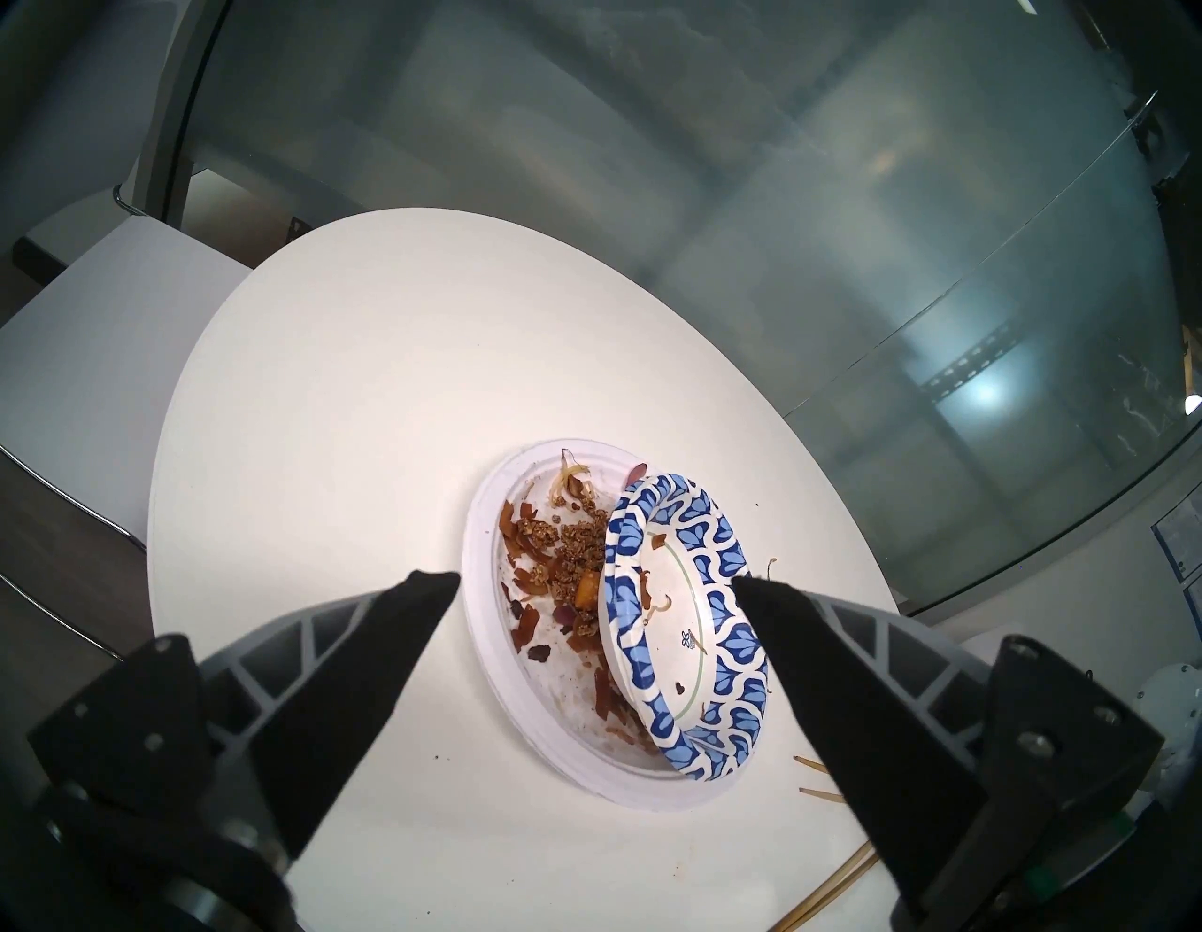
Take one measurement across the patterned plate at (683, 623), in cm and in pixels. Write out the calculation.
True span ≈ 16.8 cm
Edges: (645, 476), (713, 780)
Span in pixels = sqrt((713 - 645)^2 + (780 - 476)^2) = 312 px
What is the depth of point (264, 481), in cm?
21.3
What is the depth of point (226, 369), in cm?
22.9
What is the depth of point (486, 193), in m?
0.784
